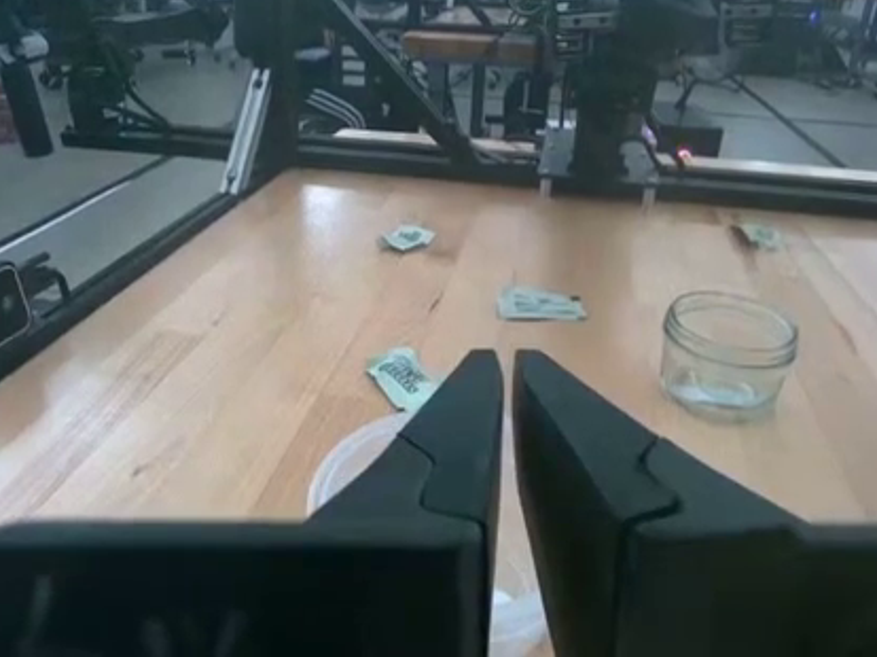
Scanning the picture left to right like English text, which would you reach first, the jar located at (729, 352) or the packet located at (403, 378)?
The packet.
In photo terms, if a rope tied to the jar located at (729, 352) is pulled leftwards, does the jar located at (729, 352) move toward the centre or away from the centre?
Toward the centre.
